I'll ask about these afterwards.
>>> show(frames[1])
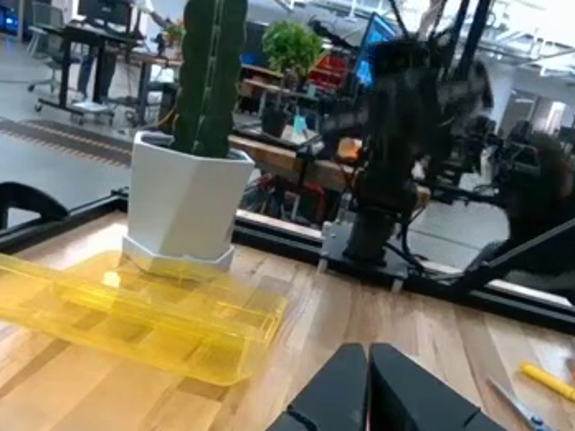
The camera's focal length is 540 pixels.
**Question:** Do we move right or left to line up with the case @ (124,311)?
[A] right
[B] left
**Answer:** [B] left

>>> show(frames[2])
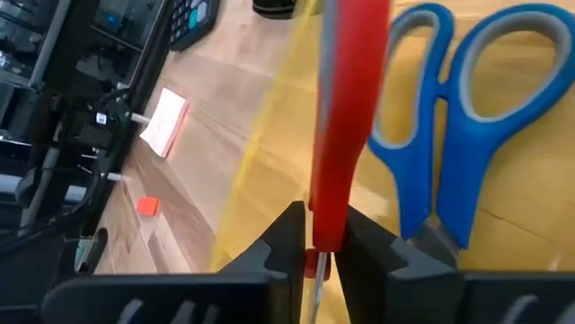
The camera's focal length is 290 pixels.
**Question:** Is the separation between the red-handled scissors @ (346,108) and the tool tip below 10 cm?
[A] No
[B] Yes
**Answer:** [B] Yes

